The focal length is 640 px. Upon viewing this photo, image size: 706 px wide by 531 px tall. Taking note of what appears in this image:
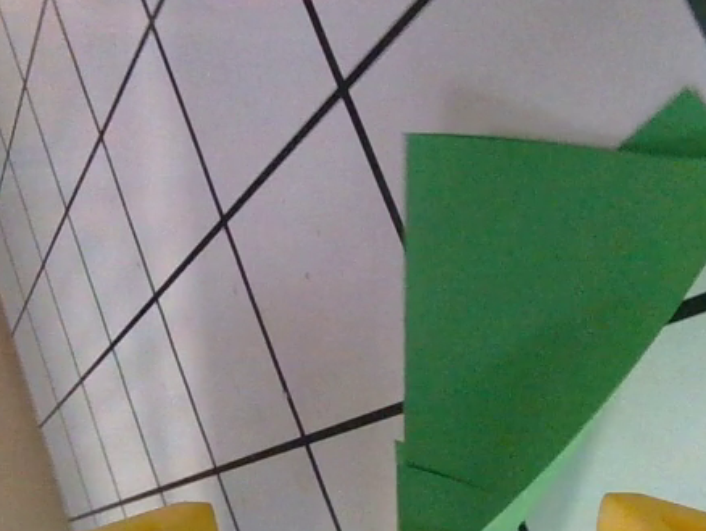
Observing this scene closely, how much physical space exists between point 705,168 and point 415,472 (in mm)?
132

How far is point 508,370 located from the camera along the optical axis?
172 mm

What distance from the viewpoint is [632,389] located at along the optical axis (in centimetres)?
14.3

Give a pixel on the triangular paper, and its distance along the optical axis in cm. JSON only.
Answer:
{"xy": [534, 309], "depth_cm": 16.2}

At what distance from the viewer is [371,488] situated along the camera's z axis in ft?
0.759

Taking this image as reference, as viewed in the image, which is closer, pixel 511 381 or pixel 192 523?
pixel 192 523

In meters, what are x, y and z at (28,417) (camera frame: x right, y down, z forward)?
(-0.359, 0.168, 0.715)

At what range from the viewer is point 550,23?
14.5 cm

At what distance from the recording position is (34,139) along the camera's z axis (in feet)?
1.583

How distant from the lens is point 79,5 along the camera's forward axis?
36.5 centimetres

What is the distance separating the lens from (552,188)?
15.1cm

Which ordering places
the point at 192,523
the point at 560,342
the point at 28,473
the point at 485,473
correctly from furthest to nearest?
the point at 28,473
the point at 485,473
the point at 560,342
the point at 192,523

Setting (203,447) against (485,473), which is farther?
(203,447)

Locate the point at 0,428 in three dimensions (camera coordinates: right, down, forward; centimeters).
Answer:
(-38.3, 17.8, 70.2)

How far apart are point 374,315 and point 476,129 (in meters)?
0.073

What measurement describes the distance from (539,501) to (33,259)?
0.504m

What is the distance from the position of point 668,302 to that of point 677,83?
0.045 m

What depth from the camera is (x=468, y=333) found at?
0.593 ft
